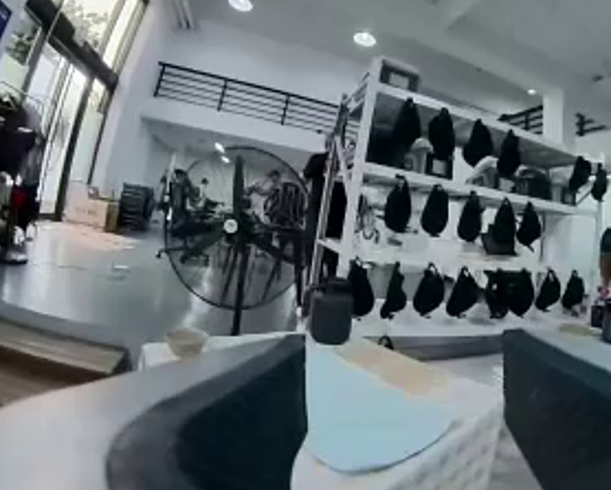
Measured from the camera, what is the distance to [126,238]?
17.024 ft

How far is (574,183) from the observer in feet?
5.936

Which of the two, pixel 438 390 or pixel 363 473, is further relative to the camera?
pixel 438 390

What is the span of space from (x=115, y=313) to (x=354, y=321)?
5.719ft

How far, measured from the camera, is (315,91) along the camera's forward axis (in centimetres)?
703.3

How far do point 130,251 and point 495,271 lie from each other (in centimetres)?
428.1

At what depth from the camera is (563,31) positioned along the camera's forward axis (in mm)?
1765

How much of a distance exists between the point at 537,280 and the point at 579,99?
2.088 meters

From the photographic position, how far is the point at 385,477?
0.521 metres

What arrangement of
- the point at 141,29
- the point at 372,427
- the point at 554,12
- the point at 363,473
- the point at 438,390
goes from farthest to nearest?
1. the point at 141,29
2. the point at 554,12
3. the point at 438,390
4. the point at 372,427
5. the point at 363,473

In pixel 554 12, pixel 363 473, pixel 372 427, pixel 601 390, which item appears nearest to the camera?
pixel 601 390

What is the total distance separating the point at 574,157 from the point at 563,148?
6.36 inches

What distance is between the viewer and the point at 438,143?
157.6 cm

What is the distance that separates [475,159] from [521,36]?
5.247ft

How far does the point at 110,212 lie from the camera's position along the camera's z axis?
5545mm

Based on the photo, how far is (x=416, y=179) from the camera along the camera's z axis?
1.602 m

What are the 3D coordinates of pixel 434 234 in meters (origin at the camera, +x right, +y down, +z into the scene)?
(0.648, -0.042, 1.620)

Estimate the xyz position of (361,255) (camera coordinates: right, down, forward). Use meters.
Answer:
(0.265, 0.057, 1.612)

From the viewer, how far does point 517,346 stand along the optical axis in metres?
0.082

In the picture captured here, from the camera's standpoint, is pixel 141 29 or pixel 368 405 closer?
pixel 368 405

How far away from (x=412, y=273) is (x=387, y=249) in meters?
0.186

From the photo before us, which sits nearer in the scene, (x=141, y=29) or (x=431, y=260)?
(x=431, y=260)

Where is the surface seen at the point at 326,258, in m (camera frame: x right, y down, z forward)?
(0.129, 0.085, 2.156)
